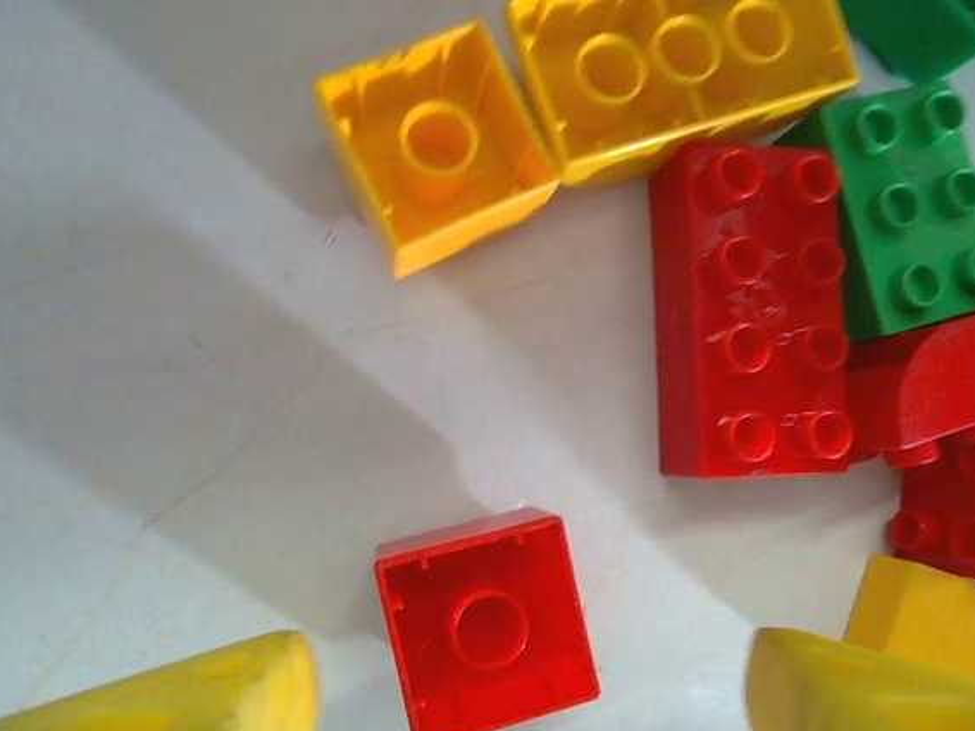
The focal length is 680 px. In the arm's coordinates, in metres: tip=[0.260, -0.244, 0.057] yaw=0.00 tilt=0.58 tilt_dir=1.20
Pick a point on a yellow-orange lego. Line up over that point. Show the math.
Yellow-orange lego: at (436, 142)
Going straight down, the gripper lands at: (504, 634)
Error right in the picture: about -0.011 m
Error up in the picture: about 0.084 m
Picture right, in the arm's axes = (cos(yaw), sin(yaw)) = (cos(0.00), sin(0.00)) = (1.000, 0.000)
Picture up, in the arm's axes = (-sin(yaw), cos(yaw)) = (0.000, 1.000)
Move = error right * picture right + error up * picture up = -0.011 * (1.000, 0.000) + 0.084 * (0.000, 1.000) = (-0.011, 0.084) m
Goal = tip + move = (0.260, -0.244) + (-0.011, 0.084) = (0.249, -0.160) m
Distance to move = sqrt((-0.011)^2 + 0.084^2) = 0.085 m
Lined up before moving (within 0.02 m)? 0.085 >= 0.02, so no
